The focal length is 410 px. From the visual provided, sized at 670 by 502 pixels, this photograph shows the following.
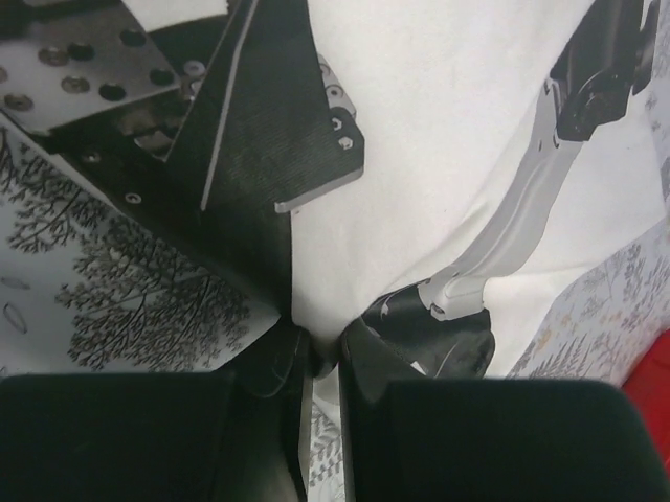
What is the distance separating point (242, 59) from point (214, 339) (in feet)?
0.29

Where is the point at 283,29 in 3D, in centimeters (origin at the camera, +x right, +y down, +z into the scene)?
(-1.2, -6.0, 10.9)

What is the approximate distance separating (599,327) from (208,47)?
419mm

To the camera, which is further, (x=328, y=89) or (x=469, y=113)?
(x=469, y=113)

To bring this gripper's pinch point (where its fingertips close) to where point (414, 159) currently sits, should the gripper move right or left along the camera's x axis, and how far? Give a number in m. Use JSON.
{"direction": "right", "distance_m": 0.035}

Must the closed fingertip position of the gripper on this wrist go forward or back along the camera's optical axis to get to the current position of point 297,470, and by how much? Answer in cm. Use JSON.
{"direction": "back", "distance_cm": 5.3}

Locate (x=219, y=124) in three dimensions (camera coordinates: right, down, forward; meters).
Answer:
(-0.029, -0.035, 0.110)

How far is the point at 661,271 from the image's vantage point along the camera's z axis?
43.1 centimetres

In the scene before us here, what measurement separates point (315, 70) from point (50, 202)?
78 mm

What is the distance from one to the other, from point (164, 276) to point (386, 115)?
3.58 inches

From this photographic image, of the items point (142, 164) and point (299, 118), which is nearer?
point (142, 164)

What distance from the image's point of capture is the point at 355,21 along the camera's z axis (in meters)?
0.12

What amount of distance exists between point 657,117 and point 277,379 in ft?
1.06

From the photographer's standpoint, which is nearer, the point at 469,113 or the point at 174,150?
the point at 174,150

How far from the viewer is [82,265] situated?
106mm

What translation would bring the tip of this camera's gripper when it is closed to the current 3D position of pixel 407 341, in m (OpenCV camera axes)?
(0.035, 0.018, 0.021)

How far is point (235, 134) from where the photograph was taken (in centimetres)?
11.3

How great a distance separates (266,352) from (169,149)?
5.8 cm

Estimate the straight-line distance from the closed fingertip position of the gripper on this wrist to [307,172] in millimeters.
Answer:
48

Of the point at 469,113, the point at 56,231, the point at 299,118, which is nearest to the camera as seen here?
the point at 56,231

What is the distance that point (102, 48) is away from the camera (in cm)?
8.9

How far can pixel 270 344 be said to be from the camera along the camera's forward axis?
95 millimetres

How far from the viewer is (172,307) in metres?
0.12

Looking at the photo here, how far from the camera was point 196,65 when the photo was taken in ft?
0.33

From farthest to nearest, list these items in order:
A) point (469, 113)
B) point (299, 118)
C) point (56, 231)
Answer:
1. point (469, 113)
2. point (299, 118)
3. point (56, 231)

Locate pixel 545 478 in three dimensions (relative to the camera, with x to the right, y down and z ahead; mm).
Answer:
(15, 16, 29)

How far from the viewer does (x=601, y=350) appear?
0.42 metres
